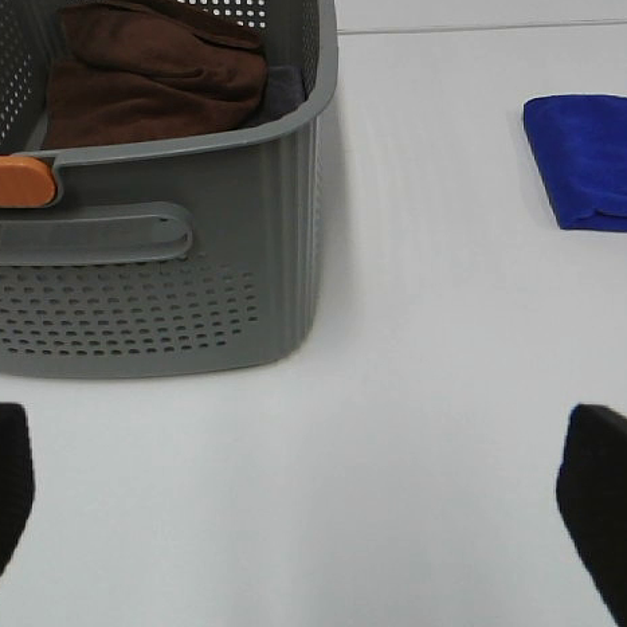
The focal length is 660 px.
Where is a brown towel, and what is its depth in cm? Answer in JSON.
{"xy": [156, 70], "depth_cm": 49.7}
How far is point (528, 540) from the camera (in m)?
0.328
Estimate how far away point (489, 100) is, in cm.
55.3
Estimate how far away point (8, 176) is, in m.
0.251
